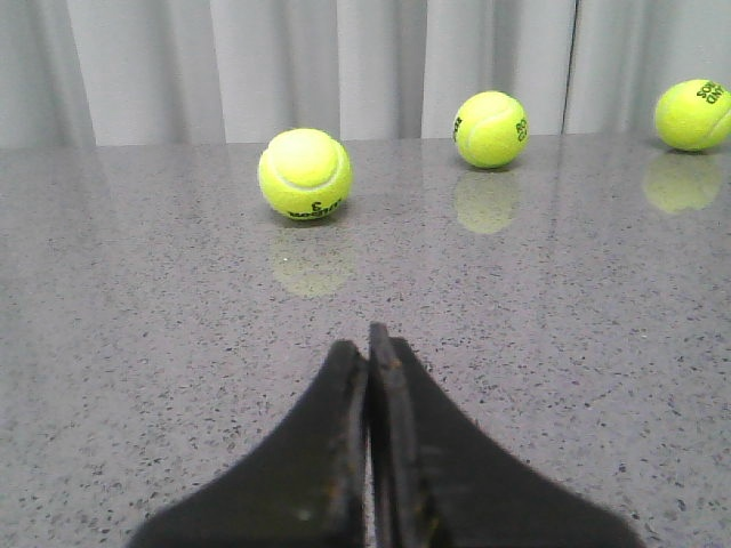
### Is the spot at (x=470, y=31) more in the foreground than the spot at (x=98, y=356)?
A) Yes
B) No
B)

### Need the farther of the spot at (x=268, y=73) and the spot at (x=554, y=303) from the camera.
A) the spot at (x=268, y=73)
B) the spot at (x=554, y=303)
A)

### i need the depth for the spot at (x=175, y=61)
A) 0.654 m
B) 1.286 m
A)

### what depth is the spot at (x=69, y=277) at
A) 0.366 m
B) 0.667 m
A)

